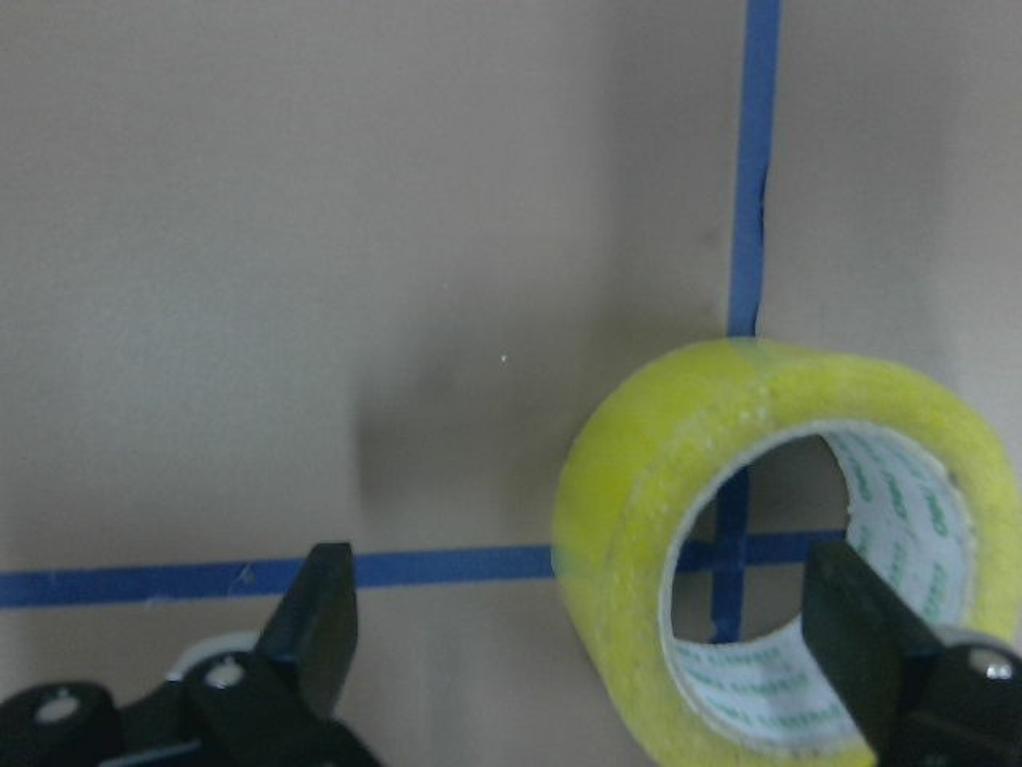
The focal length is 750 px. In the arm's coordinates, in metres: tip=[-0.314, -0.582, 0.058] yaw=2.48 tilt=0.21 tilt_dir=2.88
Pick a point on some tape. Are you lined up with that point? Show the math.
Tape: pixel (641, 478)
Spot straight below the gripper: (533, 495)
Offset right in the image ≈ 0.016 m
Offset up in the image ≈ 0.016 m
Image right, in the arm's axes = (cos(yaw), sin(yaw)) = (cos(2.48), sin(2.48)) = (-0.789, 0.614)
Image up, in the arm's axes = (-sin(yaw), cos(yaw)) = (-0.614, -0.789)
Move = offset right * image right + offset up * image up = 0.016 * (-0.789, 0.614) + 0.016 * (-0.614, -0.789) = (-0.022, -0.003) m
Target = tip + move = (-0.314, -0.582) + (-0.022, -0.003) = (-0.336, -0.585) m
Length of the move = sqrt((-0.022)^2 + (-0.003)^2) = 0.022 m
Lined up (within 0.02 m)? 0.022 >= 0.02, so no
